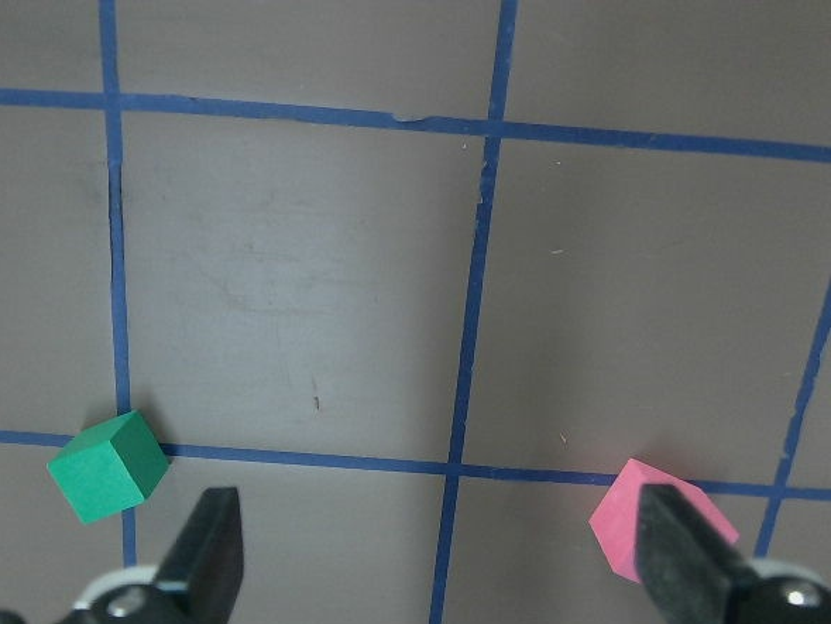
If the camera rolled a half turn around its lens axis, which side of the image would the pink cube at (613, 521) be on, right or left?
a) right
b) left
b)
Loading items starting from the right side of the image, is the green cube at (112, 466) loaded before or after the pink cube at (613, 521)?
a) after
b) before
a)
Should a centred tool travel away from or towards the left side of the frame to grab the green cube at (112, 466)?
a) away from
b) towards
b)
